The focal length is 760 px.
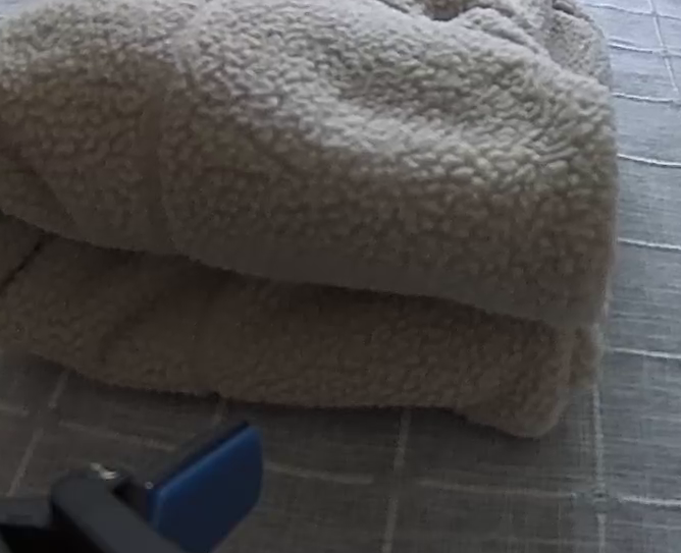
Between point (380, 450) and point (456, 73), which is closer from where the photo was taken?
point (456, 73)

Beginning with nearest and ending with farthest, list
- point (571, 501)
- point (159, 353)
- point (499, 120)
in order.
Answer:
1. point (499, 120)
2. point (571, 501)
3. point (159, 353)

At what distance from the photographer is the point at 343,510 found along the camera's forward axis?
0.819 ft

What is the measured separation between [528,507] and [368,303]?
0.288 feet

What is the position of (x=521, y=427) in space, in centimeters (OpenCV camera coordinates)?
(6.1, 5.3, 25.3)

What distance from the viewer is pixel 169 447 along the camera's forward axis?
0.274 meters

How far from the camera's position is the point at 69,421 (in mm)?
285

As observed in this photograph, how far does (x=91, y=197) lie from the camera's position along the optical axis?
221mm

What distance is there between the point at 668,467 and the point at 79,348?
22.3 centimetres

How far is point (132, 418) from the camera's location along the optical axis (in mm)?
284

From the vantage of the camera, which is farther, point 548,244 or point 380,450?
point 380,450

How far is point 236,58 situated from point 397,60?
0.164ft

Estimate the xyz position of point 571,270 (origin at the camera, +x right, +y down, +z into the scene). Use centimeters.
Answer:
(5.9, -0.1, 18.7)

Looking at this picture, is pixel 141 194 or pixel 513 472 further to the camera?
pixel 513 472

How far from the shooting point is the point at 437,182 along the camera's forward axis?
192mm

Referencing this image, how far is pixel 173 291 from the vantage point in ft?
0.905

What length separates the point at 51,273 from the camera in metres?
0.274

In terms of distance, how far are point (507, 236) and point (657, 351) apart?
13.6 centimetres

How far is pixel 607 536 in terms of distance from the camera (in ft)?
0.759

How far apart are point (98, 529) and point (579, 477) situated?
0.206 meters

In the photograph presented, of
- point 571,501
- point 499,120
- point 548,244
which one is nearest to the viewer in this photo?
point 548,244

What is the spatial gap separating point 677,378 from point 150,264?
0.208 m

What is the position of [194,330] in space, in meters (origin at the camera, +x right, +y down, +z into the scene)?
(-0.054, 0.019, 0.271)
